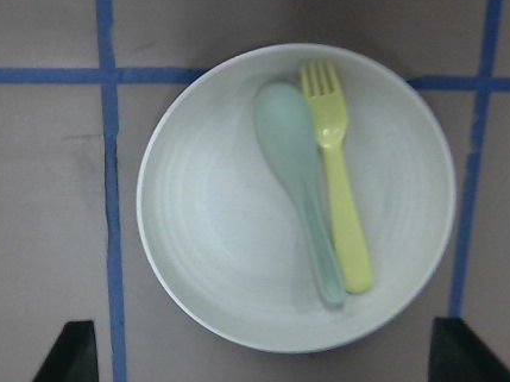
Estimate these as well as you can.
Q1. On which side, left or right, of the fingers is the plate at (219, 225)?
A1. left

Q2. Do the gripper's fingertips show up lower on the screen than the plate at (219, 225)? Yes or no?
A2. yes

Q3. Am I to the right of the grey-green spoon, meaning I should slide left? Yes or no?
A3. no

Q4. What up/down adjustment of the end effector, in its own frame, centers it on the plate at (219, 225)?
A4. down by 0.022 m

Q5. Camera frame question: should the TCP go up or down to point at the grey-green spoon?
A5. up

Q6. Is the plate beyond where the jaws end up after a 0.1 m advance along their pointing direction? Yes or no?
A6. yes

